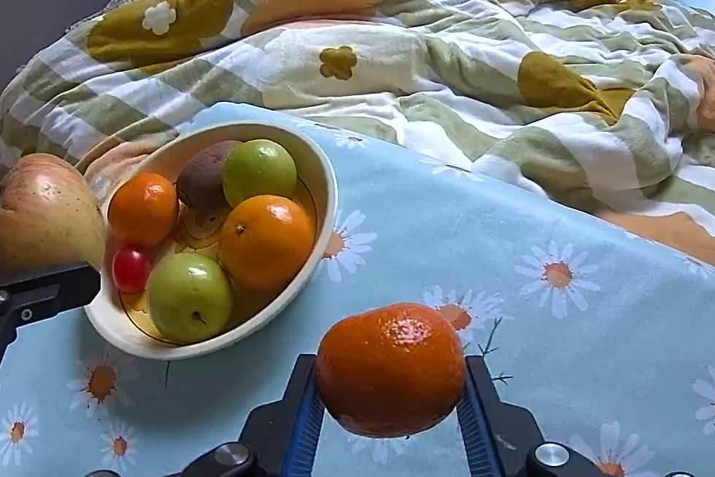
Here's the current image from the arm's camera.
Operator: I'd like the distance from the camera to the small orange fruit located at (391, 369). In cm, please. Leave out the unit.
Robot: 9.7
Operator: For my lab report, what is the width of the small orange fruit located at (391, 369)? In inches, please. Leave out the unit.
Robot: 1.4
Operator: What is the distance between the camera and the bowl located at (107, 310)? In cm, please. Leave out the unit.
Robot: 26.4
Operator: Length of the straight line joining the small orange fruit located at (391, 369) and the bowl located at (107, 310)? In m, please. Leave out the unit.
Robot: 0.255
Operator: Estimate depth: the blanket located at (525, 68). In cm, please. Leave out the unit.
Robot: 61.2
